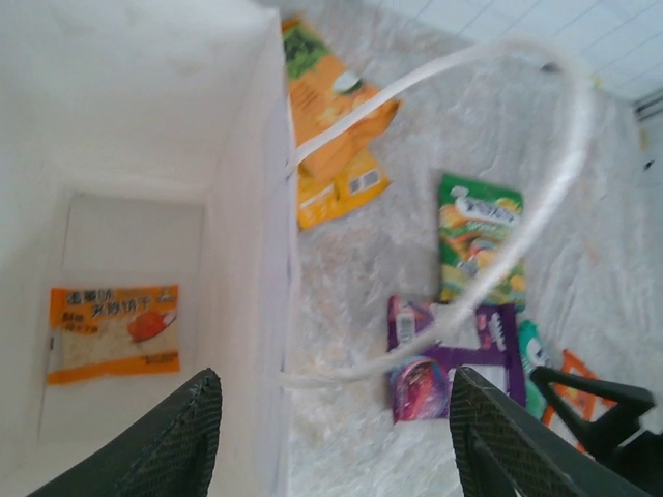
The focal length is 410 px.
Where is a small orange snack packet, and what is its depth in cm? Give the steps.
Location: (107, 330)
Edge pixels: (111, 289), (113, 374)
Size in pixels = √((113 − 111)² + (374 − 289)²) = 85 px
Actual size ≈ 7.0 cm
Depth = focal length × actual size / size in pixels = 410 × 7.0 / 85 = 33.8 cm
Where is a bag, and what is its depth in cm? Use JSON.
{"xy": [148, 142], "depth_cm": 28.7}
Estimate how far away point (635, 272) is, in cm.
65.1
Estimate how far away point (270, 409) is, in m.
0.16
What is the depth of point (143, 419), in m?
0.07
